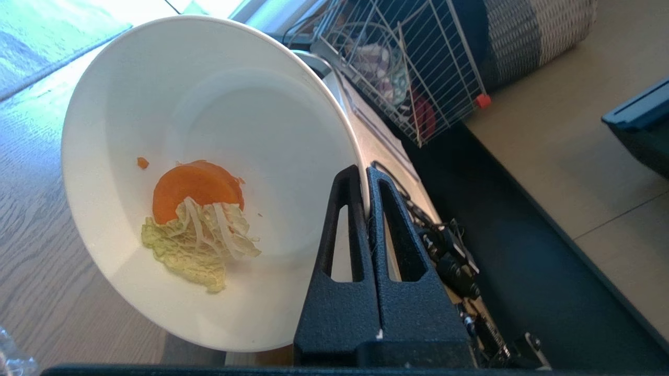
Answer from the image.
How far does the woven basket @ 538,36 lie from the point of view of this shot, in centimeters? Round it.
82 centimeters

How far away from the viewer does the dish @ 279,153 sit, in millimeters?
154 millimeters

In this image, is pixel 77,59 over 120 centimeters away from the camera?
no

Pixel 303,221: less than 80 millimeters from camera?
no

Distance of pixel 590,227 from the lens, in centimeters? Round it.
65 centimeters

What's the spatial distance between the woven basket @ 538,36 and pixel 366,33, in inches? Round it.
17 inches

